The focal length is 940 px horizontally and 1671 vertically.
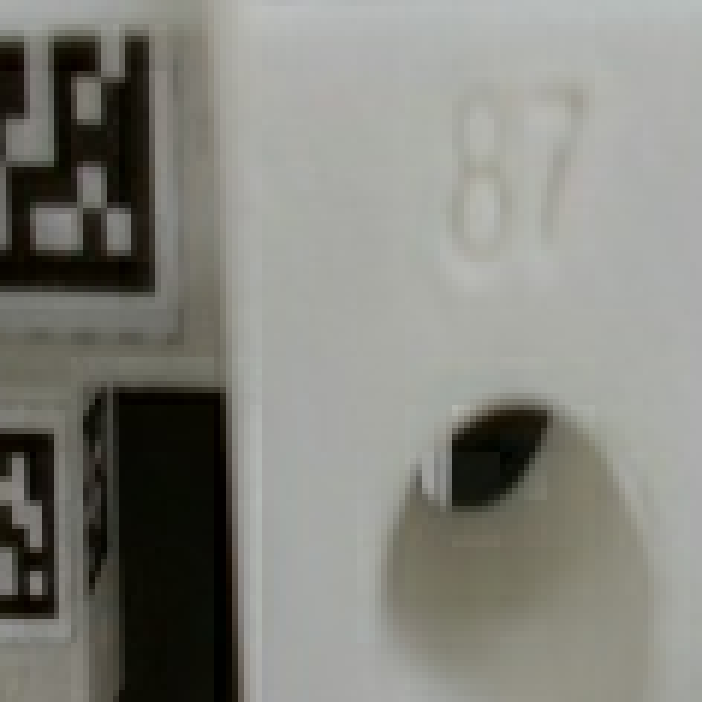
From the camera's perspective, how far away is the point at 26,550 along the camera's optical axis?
0.173 m

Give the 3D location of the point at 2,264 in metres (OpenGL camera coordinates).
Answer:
(-0.035, 0.005, -0.099)

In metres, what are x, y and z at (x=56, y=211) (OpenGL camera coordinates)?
(-0.030, 0.008, -0.098)

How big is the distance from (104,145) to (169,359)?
14mm

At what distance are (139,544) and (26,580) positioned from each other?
0.034 metres

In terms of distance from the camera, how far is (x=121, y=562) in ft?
0.673

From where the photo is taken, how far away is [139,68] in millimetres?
97

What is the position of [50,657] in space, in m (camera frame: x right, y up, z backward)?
(-0.055, -0.032, -0.175)

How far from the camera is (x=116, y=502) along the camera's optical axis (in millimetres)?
201

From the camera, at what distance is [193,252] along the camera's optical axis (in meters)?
0.099

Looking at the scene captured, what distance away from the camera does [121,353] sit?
3.92 inches

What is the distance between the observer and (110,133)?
98 mm

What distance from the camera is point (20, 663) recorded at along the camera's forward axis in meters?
0.175

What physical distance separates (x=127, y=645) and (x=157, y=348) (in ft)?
0.383

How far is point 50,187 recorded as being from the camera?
98 millimetres
